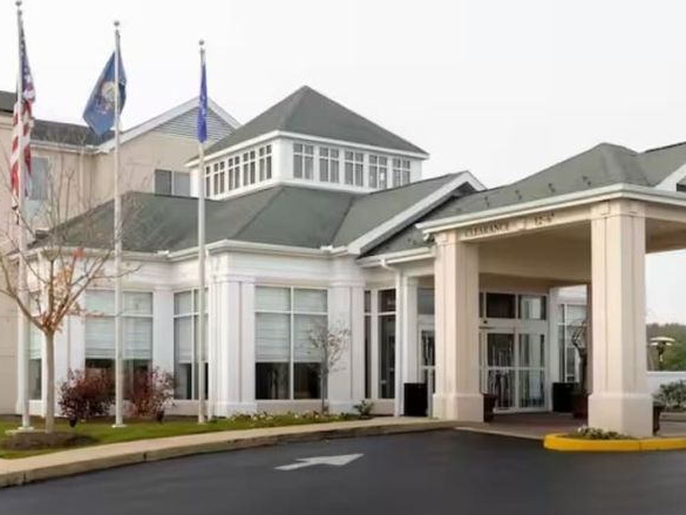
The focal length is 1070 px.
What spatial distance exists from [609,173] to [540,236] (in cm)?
416

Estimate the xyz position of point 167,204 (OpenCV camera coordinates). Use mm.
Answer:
(-5223, -1567, 31864)

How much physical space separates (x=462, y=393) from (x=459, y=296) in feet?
7.25

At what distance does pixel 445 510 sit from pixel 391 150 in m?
23.6

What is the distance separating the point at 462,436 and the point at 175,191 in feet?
77.1

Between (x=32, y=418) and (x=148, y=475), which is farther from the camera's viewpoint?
(x=32, y=418)

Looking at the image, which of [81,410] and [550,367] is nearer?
[81,410]

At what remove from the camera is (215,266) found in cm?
2675

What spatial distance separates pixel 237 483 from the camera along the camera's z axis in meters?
15.0

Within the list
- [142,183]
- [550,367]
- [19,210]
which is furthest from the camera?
[142,183]

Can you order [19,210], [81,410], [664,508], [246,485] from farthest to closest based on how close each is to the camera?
[81,410] → [19,210] → [246,485] → [664,508]

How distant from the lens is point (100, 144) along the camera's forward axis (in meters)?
40.2

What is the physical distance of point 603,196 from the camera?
2045 centimetres

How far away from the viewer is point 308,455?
18211mm

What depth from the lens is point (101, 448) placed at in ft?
62.3

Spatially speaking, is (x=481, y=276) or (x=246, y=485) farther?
(x=481, y=276)

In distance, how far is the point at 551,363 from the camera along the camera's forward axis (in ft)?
99.2

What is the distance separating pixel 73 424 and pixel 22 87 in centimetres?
712

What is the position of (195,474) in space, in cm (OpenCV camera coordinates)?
(-223, 327, 1620)

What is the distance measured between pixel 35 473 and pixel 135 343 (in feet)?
38.4

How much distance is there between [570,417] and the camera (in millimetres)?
27325

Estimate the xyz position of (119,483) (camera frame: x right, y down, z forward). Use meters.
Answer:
(-3.25, 3.28, 15.56)

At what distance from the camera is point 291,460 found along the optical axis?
17.6 meters
